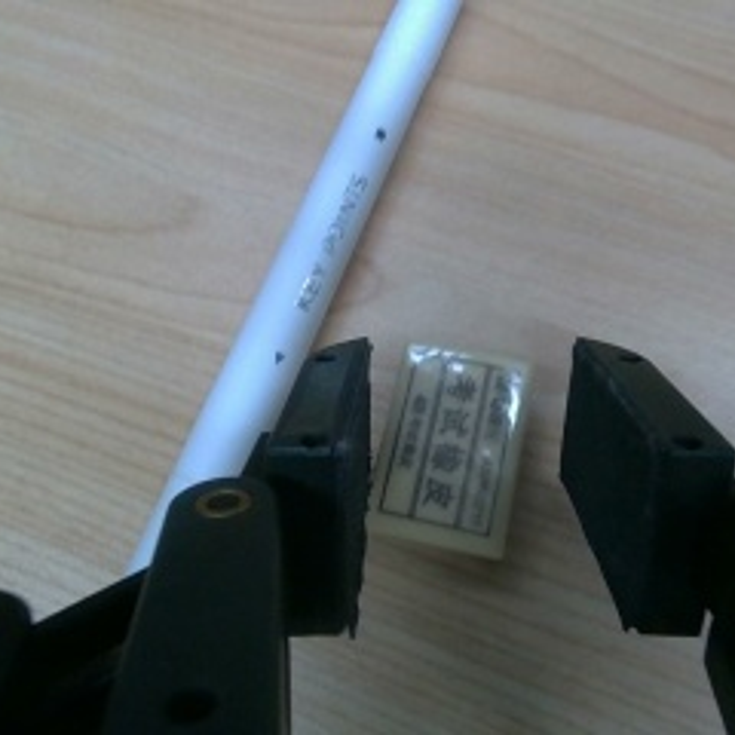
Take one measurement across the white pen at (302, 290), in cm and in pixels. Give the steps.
True span ≈ 1.2 cm
Endpoints: (268, 274), (329, 303)
Apparent span = √((329 − 268)² + (303 − 274)²) = 68 px
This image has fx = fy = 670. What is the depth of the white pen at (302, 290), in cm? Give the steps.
Distance from the camera = focal length × true span / apparent span = 670 × 1.2 / 68 = 11.8 cm
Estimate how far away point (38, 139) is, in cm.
14.3
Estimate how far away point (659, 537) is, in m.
0.073
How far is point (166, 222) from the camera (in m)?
0.135
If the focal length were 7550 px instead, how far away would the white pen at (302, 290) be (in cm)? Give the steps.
Distance from the camera = focal length × true span / apparent span = 7550 × 1.2 / 68 = 133.2 cm
